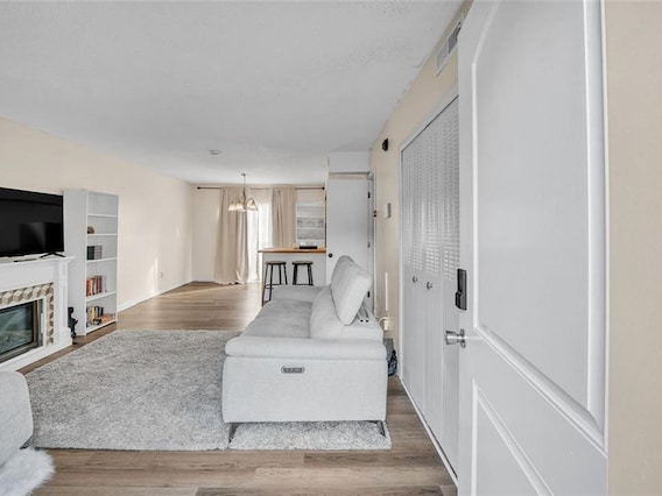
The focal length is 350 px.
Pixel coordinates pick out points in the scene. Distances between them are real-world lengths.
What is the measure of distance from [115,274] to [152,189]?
2.09 m

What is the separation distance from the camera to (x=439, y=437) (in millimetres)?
1939

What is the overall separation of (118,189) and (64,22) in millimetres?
3813

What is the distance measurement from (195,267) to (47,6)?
6975 millimetres

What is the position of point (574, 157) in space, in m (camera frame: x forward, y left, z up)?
(0.51, -0.35, 0.13)

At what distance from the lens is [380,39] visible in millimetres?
2005

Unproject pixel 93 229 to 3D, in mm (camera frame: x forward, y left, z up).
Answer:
(4395, 2992, 229)

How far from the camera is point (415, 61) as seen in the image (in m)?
2.25

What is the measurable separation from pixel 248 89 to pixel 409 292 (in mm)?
1991

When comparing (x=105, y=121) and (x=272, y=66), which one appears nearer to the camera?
(x=272, y=66)

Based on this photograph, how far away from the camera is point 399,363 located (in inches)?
119

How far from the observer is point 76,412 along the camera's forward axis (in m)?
2.32

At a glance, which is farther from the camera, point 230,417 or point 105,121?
point 105,121

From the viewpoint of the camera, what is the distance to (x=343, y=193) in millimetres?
4668

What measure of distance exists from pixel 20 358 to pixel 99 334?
997mm

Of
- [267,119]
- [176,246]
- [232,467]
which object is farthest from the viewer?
[176,246]

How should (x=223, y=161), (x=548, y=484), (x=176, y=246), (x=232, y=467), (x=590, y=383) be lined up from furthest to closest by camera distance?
(x=176, y=246), (x=223, y=161), (x=232, y=467), (x=548, y=484), (x=590, y=383)

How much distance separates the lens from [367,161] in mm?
4759

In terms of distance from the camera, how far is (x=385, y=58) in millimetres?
2226

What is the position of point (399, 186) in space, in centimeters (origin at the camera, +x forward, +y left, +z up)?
(288, -56, 50)

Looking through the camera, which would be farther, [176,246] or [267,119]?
[176,246]

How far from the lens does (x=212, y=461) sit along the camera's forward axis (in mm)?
1858

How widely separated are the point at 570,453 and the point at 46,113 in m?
4.30
